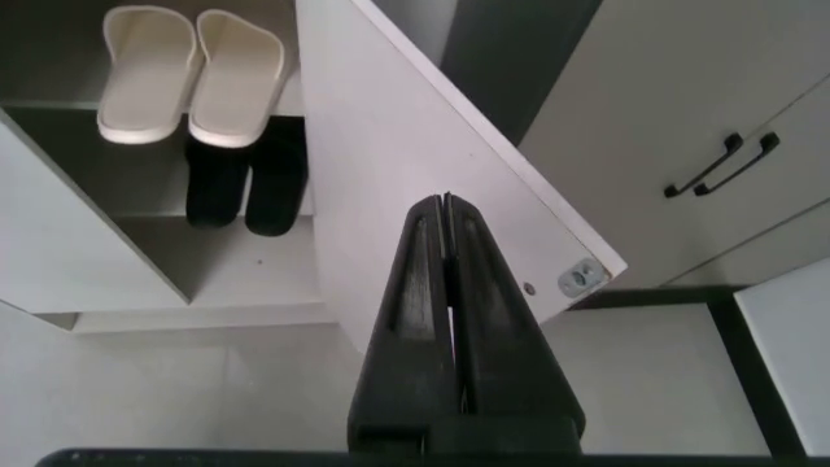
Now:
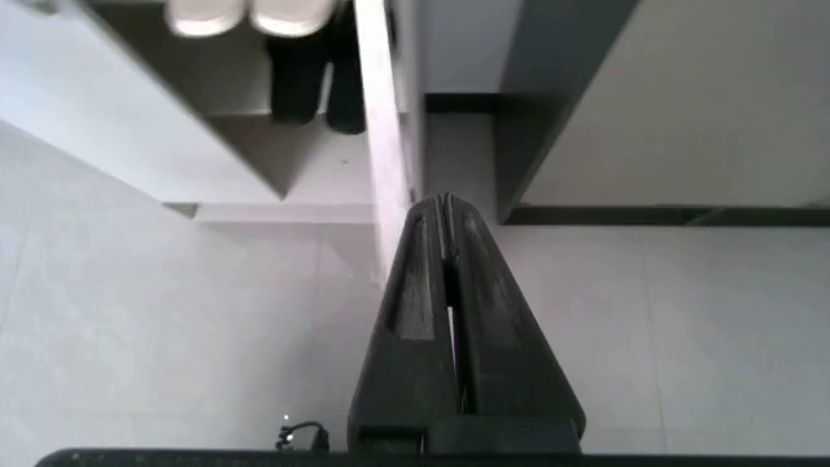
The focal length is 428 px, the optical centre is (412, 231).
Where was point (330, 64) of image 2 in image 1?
[251, 171]
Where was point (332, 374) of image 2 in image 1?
out of view
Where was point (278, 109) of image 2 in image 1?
[193, 212]
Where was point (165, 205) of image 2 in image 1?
[36, 317]
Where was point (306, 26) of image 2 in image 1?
[241, 140]
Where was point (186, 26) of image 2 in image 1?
[113, 134]
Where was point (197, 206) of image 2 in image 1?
[79, 316]
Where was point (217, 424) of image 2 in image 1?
out of view
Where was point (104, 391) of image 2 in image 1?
out of view
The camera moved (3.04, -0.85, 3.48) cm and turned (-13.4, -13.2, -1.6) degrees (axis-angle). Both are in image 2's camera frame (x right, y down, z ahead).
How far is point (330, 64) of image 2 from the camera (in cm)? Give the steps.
In image 1: (251, 171)
Lens distortion: small
Without the rotation = (251, 171) rotated by (13.4, 13.2, 1.6) degrees = (353, 67)
Shift in x = 353 - 330 = 23 px
Pixels from centre = 353 - 412 = -59 px
Depth = (focal length · move right - pixels from centre · move ahead) / shift = (428 · 3.04 - (-59) · 3.48) / 23 = (1301.12 - (-205.32)) / 23 = 1506.44 / 23 = 65.5 cm
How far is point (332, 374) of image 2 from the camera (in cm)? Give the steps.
In image 1: out of view, so can't triangulate
Estimated depth ≈ 94.2 cm
